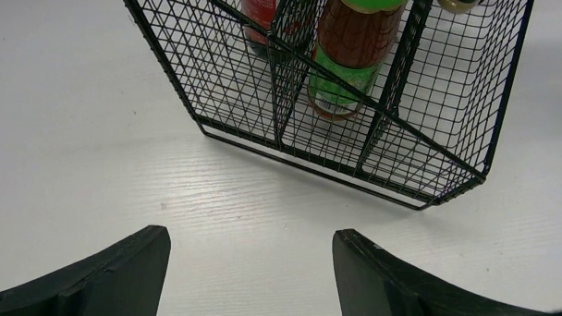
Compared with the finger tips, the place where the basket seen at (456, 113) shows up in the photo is higher.
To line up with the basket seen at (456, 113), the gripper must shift right.
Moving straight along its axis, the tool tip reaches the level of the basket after 20 centimetres.
